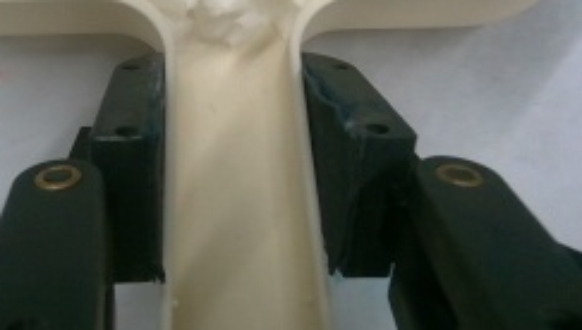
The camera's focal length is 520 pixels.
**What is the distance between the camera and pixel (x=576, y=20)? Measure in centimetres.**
14.4

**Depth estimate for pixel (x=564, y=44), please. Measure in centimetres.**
14.3

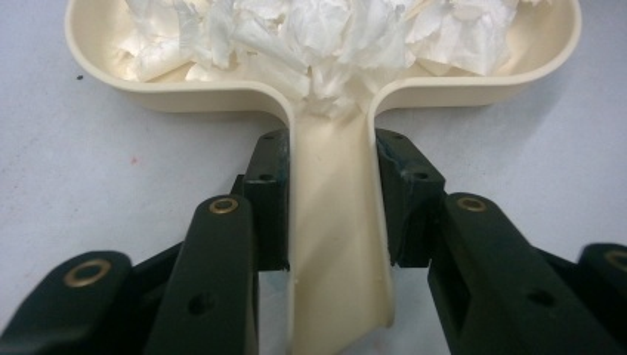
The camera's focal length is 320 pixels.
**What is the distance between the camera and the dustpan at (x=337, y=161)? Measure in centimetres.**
10.1

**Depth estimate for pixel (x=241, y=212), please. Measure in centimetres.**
7.0

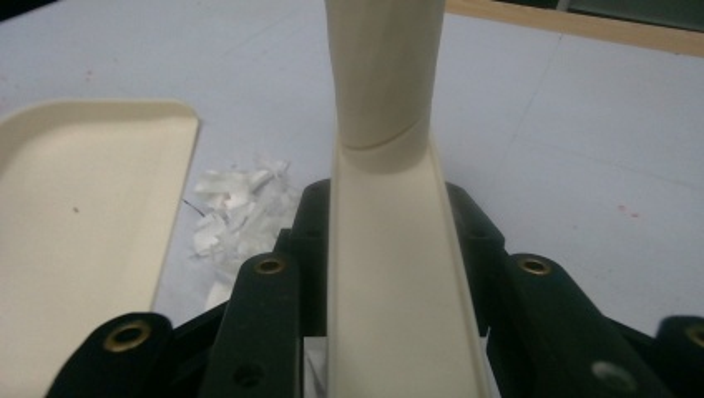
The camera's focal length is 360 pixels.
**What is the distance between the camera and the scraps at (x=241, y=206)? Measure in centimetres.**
19.1

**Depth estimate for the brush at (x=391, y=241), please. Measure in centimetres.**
8.1

